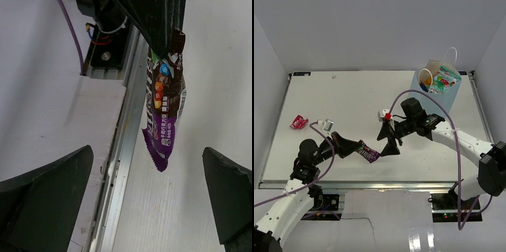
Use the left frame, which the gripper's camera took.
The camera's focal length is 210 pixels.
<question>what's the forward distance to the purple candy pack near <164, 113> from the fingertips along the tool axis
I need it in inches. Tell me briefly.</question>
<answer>1.4 inches forward.</answer>
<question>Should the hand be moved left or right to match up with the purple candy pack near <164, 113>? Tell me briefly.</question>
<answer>For the purple candy pack near <164, 113>, it's right.</answer>
